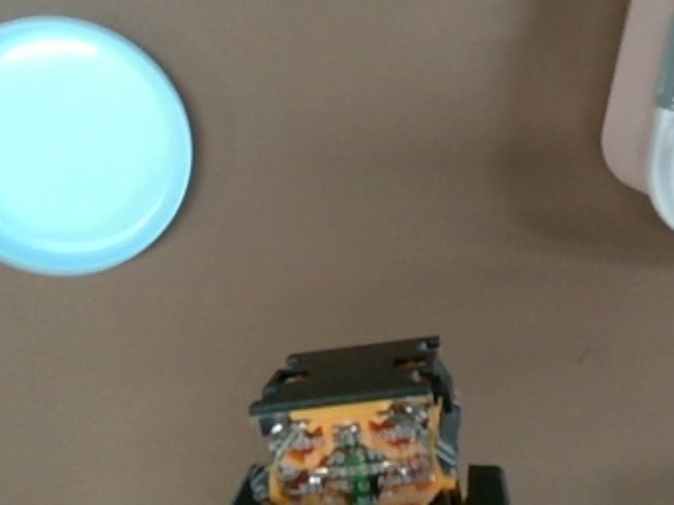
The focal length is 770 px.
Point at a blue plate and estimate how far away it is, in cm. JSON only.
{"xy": [54, 130], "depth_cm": 57.0}
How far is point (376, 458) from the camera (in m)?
0.135
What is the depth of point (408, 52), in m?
0.618
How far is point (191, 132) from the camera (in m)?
0.595
